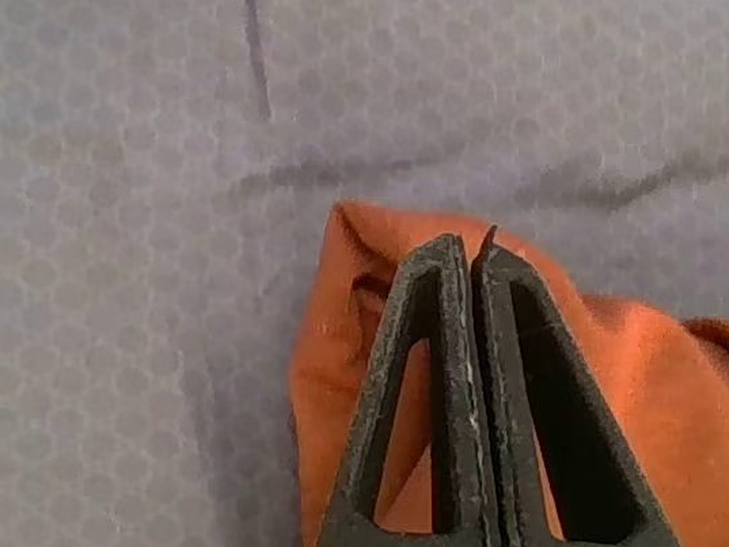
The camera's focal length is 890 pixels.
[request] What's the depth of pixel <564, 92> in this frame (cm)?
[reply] 24.0 centimetres
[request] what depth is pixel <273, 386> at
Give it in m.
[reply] 0.209 metres
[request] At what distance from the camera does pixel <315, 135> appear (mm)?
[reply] 222 millimetres
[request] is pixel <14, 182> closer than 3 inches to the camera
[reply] nope
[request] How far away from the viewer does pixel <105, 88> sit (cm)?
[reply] 21.0 centimetres
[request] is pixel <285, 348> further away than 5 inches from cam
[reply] yep
